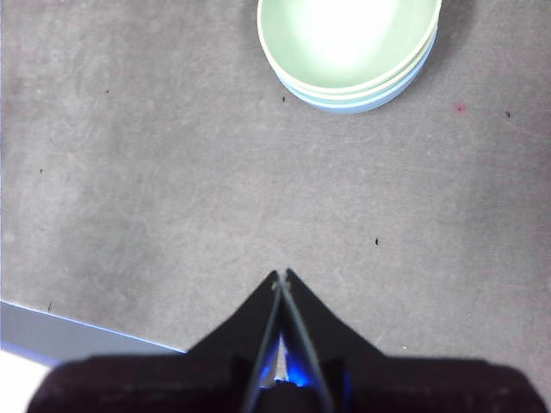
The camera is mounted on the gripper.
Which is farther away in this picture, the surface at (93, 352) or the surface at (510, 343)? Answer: surface at (93, 352)
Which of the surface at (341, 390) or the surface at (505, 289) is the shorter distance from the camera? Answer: surface at (341, 390)
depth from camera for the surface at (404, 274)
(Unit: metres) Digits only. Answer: 0.322
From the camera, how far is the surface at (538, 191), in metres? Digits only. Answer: 0.305
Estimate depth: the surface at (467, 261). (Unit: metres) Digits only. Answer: 0.310
